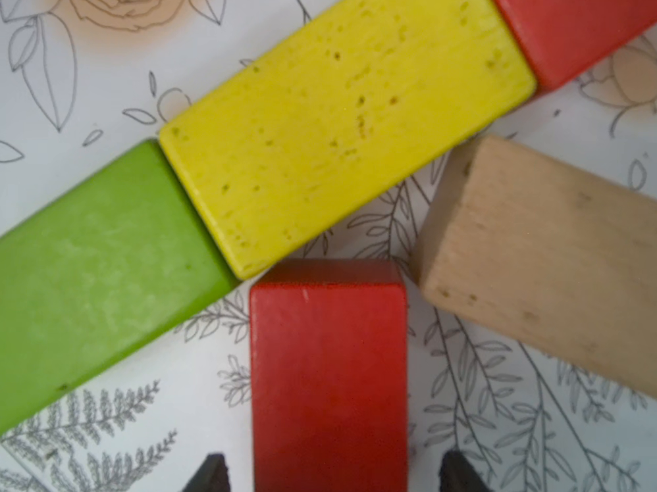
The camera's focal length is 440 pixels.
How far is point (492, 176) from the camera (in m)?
0.076
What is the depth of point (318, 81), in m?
0.077
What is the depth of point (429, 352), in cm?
10.8
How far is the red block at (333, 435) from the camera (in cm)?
7.9
